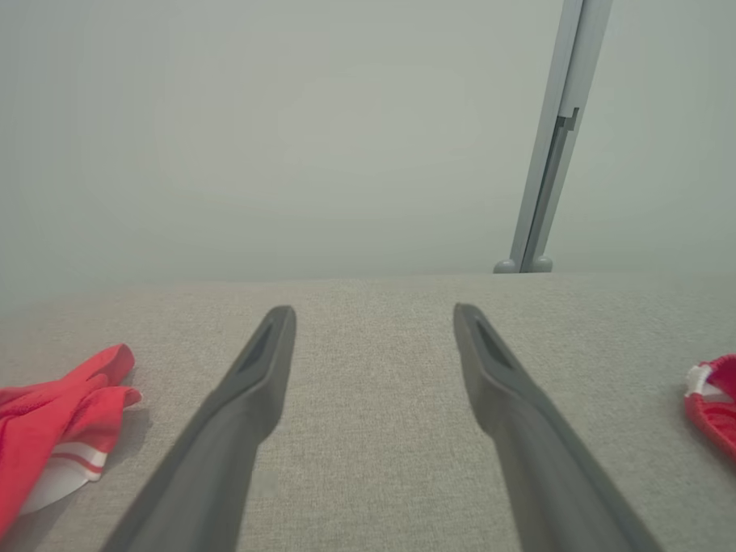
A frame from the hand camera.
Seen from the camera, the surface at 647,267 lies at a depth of 77 cm.
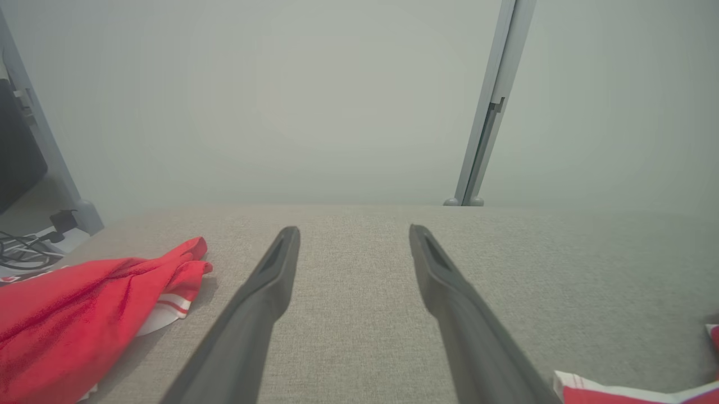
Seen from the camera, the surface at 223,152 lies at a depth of 64 cm.
